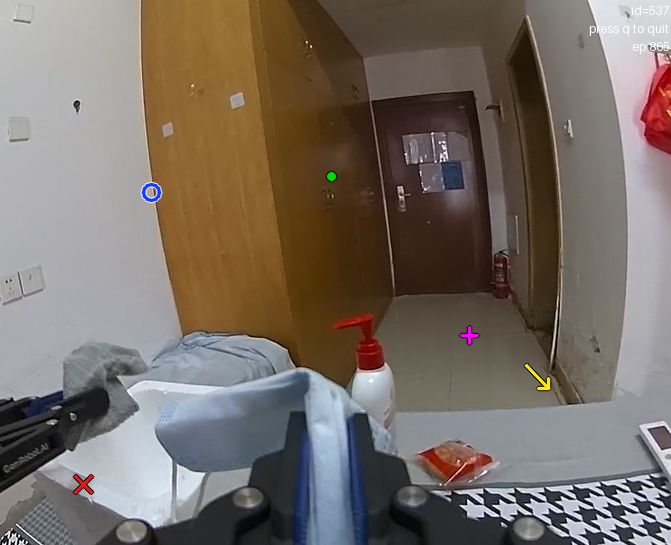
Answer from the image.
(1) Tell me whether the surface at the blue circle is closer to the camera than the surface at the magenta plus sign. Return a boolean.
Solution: True
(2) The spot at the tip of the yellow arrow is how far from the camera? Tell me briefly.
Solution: Roughly 178.6 cm.
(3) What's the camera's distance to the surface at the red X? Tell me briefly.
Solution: About 19.6 cm.
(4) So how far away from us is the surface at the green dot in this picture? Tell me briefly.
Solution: That's 219.4 cm.
